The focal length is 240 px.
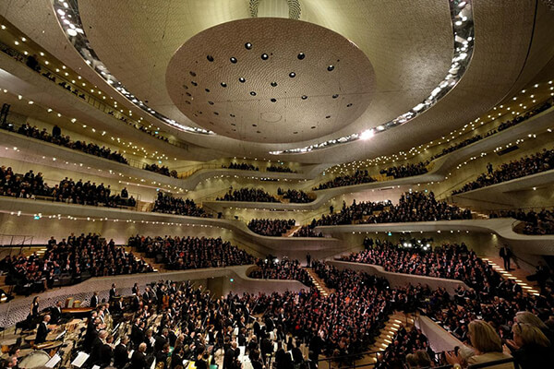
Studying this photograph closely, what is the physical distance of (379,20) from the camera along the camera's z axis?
8.09 meters

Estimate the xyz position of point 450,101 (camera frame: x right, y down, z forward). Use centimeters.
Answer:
(898, -433, 1256)

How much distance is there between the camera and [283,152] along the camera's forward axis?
23.2 metres

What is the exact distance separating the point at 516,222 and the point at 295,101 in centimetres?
1209

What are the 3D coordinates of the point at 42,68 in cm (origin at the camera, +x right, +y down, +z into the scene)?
(-1248, -615, 1287)

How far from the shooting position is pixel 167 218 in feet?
56.1

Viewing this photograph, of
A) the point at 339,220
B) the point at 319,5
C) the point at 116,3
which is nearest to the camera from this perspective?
the point at 116,3

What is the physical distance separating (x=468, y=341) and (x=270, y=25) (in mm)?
10909

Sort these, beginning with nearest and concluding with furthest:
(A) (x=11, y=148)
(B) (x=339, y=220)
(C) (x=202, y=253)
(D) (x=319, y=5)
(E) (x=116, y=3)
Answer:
1. (E) (x=116, y=3)
2. (D) (x=319, y=5)
3. (A) (x=11, y=148)
4. (C) (x=202, y=253)
5. (B) (x=339, y=220)

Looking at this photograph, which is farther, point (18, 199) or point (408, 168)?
point (408, 168)

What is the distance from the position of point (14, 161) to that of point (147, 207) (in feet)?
24.1

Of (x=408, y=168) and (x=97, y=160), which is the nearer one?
(x=97, y=160)

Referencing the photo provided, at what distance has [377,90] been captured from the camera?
1202 cm

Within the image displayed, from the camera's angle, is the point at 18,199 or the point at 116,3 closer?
the point at 116,3

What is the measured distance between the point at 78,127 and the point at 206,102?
39.7ft

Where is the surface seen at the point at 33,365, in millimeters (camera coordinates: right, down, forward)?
(-3786, 2823, 3770)

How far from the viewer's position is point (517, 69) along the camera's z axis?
9648 millimetres

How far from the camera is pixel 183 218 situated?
58.7 feet

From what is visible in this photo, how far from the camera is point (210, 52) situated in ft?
22.3

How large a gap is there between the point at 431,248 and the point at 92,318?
19532 mm

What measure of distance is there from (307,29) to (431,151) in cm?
2088

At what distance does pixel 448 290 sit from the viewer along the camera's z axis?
41.0 feet

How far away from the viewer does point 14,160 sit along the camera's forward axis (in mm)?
13422
